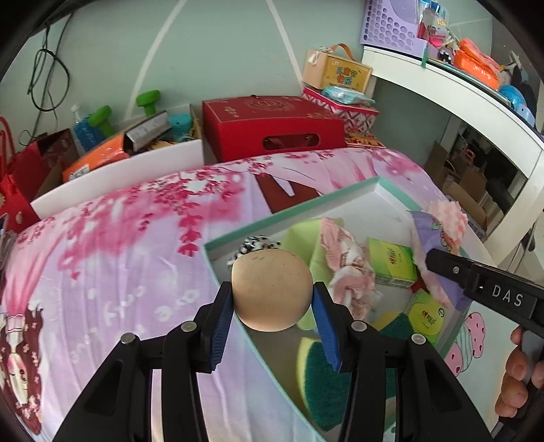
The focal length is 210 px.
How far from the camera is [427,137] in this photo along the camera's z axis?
41.60 inches

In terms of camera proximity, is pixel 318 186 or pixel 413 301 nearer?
pixel 413 301

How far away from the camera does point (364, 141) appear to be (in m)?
0.547

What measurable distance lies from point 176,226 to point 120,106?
50.8 cm

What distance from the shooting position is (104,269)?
0.615 feet

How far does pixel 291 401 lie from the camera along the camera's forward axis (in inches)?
4.32

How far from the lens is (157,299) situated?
17.8 centimetres

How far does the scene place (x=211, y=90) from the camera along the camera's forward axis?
50.0 cm

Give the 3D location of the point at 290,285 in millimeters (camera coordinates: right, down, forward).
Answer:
(10, 27, 109)

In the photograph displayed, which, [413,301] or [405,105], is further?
[405,105]

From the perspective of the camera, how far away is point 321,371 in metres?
0.111

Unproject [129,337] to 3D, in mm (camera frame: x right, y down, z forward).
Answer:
(-58, 42, 63)

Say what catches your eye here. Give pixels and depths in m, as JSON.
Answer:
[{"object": "bed", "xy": [129, 245], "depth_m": 0.214}, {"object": "tan ball", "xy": [272, 289], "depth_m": 0.108}, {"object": "sponge", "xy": [323, 384], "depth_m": 0.107}]

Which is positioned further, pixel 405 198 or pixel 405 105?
pixel 405 105

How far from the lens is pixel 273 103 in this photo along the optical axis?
491 millimetres

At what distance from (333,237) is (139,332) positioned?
19.4cm

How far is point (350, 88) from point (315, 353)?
751mm

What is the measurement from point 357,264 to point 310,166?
0.246 meters
